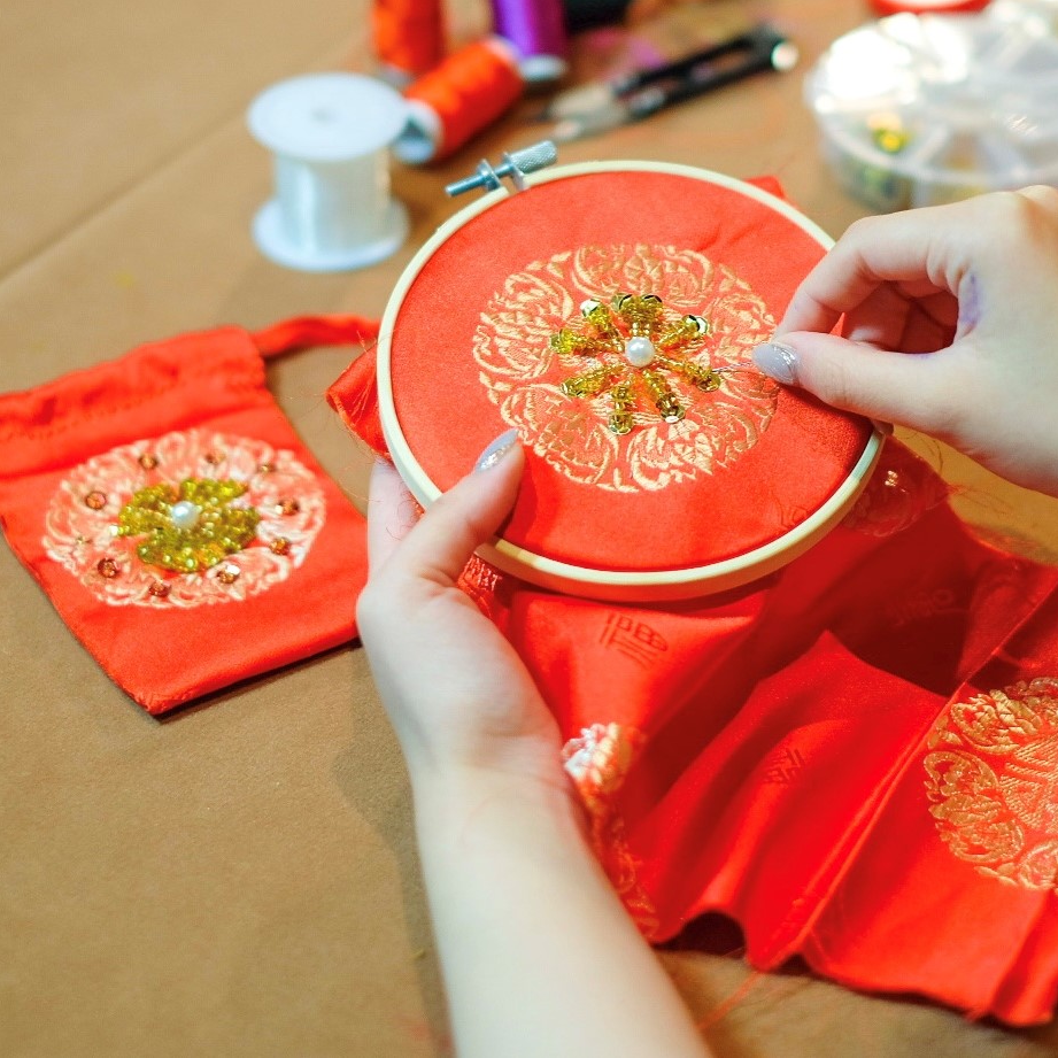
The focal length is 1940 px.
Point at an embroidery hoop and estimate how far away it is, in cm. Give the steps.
Pixel: (571, 570)
Opposite edges: (439, 228), (747, 581)
Apparent size = sqrt((747 - 439)^2 + (581 - 228)^2) = 468 px
Actual size: about 11.2 cm
Depth = focal length * actual size / apparent size = 1940 * 11.2 / 468 = 46.4 cm
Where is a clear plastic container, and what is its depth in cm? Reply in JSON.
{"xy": [960, 109], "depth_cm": 64.9}
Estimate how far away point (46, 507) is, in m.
0.533
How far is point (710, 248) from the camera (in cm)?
52.1
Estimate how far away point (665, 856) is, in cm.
46.3
